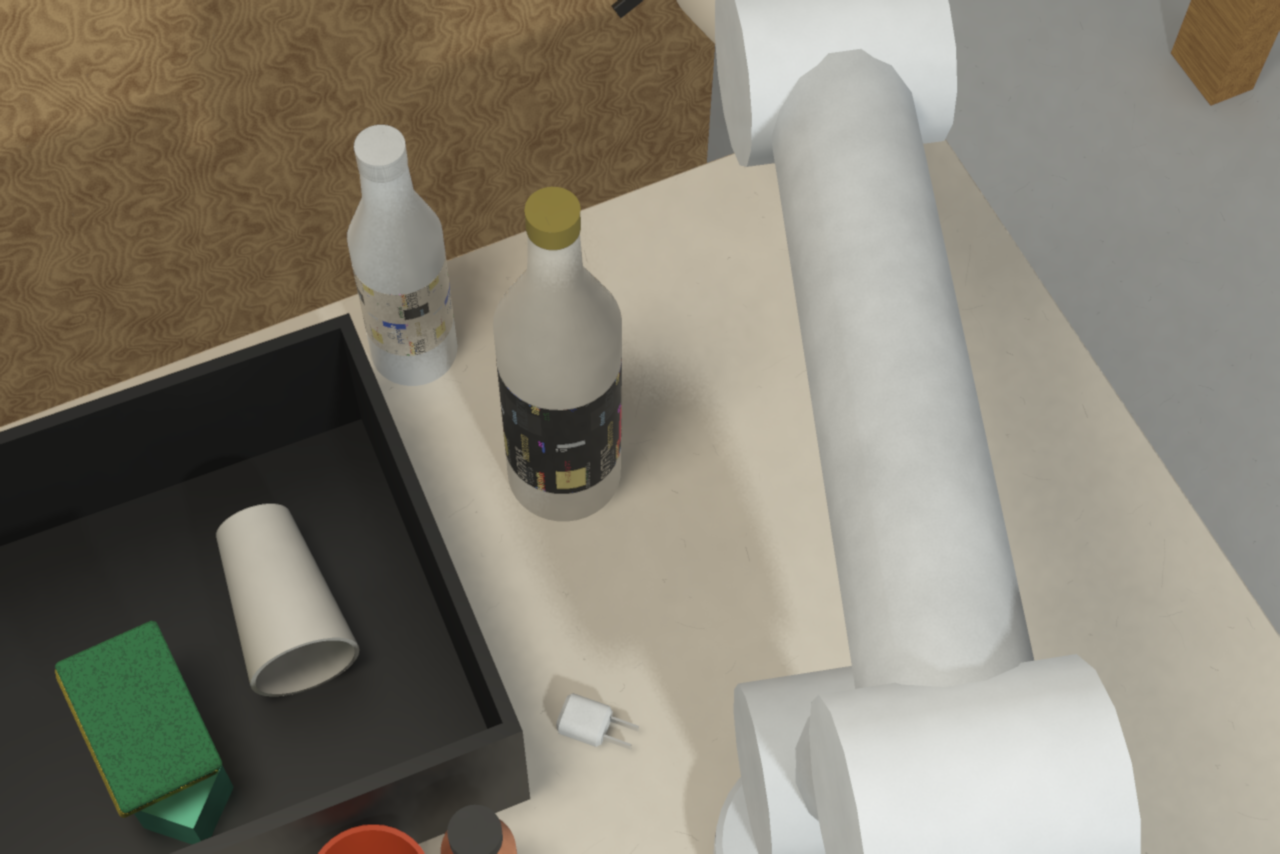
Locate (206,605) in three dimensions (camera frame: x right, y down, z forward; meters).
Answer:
(-0.279, 0.115, 1.257)

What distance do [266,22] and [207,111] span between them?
0.104 meters

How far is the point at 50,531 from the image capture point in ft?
4.203

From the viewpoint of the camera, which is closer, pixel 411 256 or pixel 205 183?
pixel 411 256

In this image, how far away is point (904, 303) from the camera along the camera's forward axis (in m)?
0.879

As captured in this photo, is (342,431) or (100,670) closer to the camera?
(100,670)

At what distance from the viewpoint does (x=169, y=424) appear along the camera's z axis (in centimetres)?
123.6

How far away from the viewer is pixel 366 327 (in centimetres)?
130.5

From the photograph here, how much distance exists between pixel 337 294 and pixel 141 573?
0.723 m

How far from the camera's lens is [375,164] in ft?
3.764

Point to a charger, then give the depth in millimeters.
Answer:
(589, 721), 1206 millimeters

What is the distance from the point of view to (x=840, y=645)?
4.109ft

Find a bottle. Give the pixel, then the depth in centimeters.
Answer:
(400, 266), 121.7 centimeters

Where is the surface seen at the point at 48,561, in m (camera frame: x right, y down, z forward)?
(-0.384, 0.087, 1.271)

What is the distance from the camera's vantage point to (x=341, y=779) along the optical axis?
1.202 m

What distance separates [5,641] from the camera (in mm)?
1243

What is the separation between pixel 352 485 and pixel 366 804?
272mm

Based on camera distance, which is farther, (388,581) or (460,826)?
(388,581)

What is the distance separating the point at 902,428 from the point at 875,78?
0.706ft
